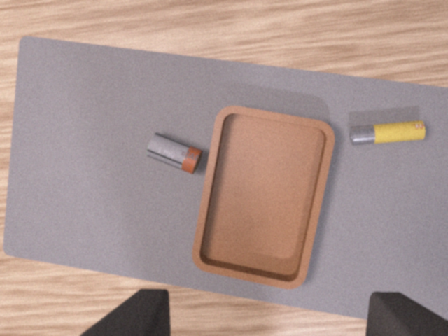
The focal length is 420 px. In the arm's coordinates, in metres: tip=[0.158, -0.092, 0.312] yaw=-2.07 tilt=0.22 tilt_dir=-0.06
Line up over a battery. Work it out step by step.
Battery: at (174, 153)
Going straight down, the gripper lands at: (270, 176)
Gap right in the image ≈ -0.094 m
Gap up in the image ≈ 0.024 m
Image right, in the arm's axes = (cos(yaw), sin(yaw)) = (cos(-2.07), sin(-2.07)) = (-0.479, -0.878)
Image up, in the arm's axes = (-sin(yaw), cos(yaw)) = (0.878, -0.479)
Move = gap right × image right + gap up × image up = -0.094 × (-0.479, -0.878) + 0.024 × (0.878, -0.479) = (0.066, 0.071) m
Goal = tip + move = (0.158, -0.092) + (0.066, 0.071) = (0.224, -0.021) m
Distance to move = √(0.066² + 0.071²) = 0.097 m
Lined up already (within 0.02 m)? 0.097 ≥ 0.02, so no
